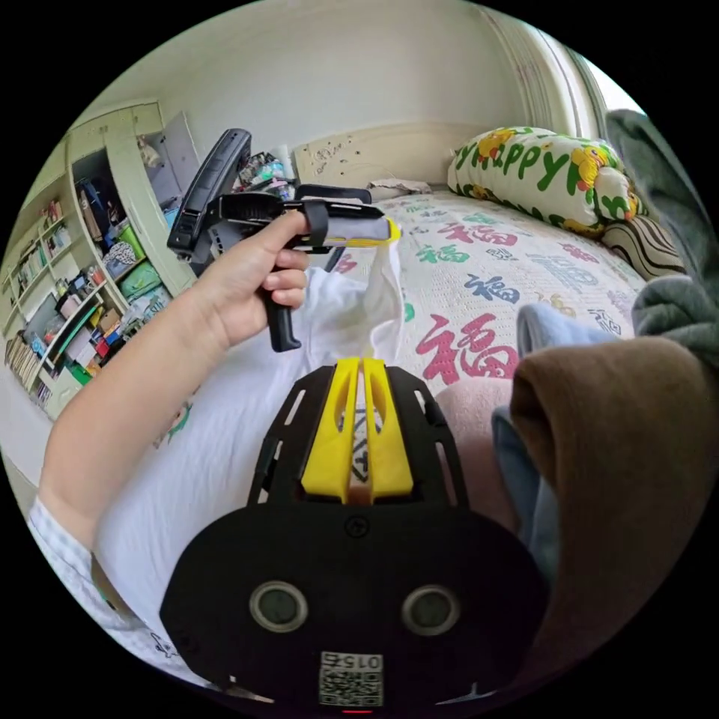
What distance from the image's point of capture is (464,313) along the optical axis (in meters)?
0.324

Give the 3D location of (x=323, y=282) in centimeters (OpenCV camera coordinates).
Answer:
(-8.9, -19.8, 48.6)

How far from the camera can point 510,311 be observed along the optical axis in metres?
0.305

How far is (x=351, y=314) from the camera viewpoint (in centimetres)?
38.4

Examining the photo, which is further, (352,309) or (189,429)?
(352,309)

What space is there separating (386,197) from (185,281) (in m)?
2.792

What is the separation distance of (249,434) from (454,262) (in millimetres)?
539

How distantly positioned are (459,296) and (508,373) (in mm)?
181

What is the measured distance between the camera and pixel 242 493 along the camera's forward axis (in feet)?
0.621

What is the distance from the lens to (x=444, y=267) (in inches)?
17.08

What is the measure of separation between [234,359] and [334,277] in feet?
1.030

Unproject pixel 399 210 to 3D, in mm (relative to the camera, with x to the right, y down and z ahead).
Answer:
(239, -915, 1054)

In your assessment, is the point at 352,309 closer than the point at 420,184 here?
Yes

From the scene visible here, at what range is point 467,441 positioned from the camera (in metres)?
0.127

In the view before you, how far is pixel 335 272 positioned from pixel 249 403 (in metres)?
0.413

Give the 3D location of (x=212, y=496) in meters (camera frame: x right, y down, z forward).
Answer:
(-0.179, 0.161, 0.188)

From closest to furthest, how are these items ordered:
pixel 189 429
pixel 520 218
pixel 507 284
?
1. pixel 189 429
2. pixel 507 284
3. pixel 520 218

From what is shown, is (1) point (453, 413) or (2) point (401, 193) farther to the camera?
(2) point (401, 193)

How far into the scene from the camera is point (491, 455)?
115 millimetres

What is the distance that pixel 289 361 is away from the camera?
32.2 cm

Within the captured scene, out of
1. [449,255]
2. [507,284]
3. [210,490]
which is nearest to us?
[210,490]

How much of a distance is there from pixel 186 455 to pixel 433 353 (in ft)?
1.295

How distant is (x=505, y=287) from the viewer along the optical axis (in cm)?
35.0
